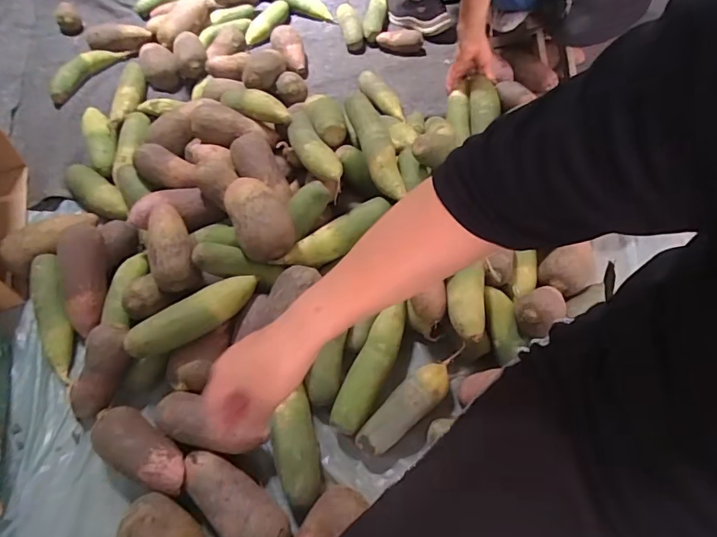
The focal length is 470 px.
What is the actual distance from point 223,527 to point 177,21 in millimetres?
1162

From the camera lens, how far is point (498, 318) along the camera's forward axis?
72.4cm

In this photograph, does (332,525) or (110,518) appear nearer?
(332,525)

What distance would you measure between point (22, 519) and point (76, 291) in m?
0.326

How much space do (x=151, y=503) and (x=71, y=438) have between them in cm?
19.8

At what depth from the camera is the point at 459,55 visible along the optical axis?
1.001 m

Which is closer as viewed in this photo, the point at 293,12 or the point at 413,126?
the point at 413,126

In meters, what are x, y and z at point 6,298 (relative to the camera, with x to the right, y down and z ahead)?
(-0.594, 0.051, 0.786)

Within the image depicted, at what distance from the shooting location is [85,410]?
67.3 cm

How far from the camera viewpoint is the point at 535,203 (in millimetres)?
263

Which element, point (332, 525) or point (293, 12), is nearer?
point (332, 525)

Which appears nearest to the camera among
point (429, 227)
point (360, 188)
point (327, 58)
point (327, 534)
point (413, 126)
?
point (429, 227)

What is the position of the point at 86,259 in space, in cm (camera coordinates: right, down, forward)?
(-43.8, -1.5, 75.2)

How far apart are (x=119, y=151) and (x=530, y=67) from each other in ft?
3.046

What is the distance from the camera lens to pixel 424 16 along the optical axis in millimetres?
1238

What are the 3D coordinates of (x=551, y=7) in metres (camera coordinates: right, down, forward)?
(0.407, -0.550, 0.982)

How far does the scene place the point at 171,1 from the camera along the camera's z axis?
1.328m

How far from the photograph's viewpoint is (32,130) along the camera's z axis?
107.1cm

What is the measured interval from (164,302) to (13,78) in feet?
2.996

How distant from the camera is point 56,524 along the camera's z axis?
60.7cm

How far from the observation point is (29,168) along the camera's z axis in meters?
0.992

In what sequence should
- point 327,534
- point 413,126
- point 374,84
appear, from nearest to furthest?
point 327,534
point 413,126
point 374,84

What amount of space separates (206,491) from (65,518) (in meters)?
0.201
